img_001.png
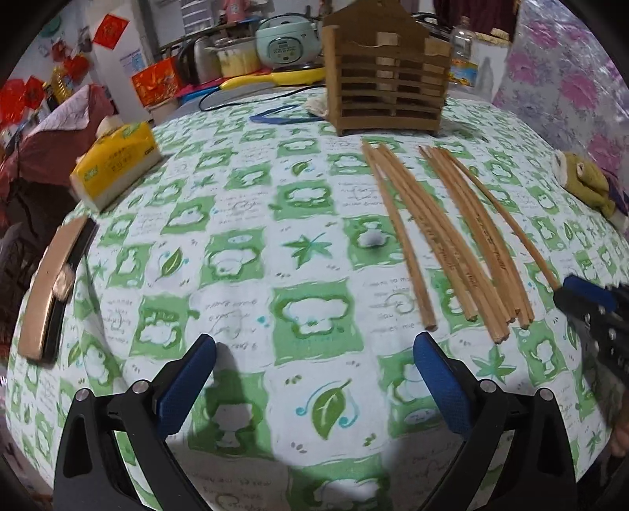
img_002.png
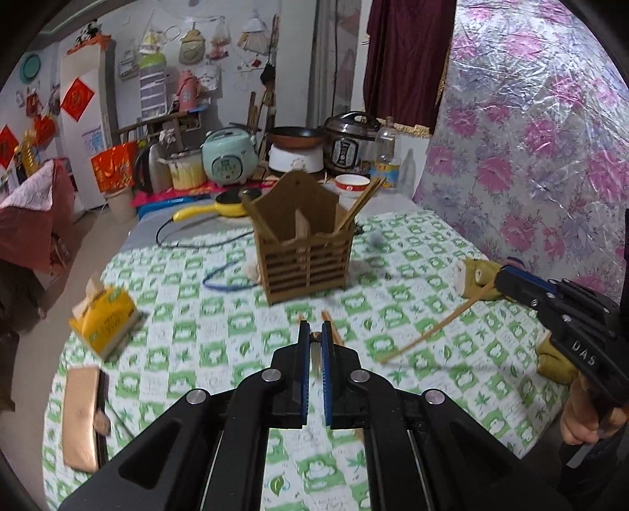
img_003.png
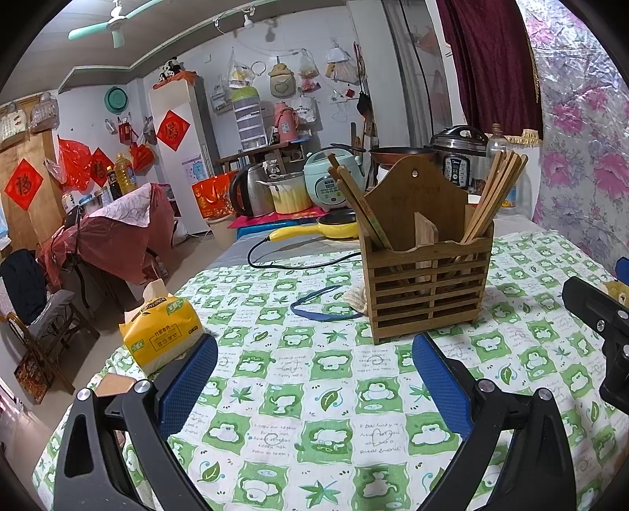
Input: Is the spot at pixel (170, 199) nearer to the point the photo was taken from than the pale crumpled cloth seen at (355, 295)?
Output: No.
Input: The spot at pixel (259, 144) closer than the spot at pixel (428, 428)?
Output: No.
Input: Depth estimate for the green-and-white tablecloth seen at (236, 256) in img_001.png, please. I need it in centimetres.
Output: Around 15.0cm.
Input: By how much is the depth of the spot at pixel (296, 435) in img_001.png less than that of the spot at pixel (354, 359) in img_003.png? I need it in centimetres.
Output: 16.3cm.
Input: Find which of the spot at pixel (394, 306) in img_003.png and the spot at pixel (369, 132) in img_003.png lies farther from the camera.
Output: The spot at pixel (369, 132) in img_003.png.
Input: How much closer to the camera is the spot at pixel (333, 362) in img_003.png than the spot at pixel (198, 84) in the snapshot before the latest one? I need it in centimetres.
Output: 114.0cm.
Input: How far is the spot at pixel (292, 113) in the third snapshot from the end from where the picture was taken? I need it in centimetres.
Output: Around 30.5cm.
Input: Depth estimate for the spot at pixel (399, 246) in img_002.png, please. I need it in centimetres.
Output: Around 54.3cm.
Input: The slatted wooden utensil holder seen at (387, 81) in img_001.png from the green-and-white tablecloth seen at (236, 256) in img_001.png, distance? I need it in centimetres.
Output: Around 24.4cm.
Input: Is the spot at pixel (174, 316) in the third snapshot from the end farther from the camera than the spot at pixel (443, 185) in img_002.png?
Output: No.
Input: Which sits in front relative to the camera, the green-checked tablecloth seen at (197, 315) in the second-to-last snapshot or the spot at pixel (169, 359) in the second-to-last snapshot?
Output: The spot at pixel (169, 359) in the second-to-last snapshot.
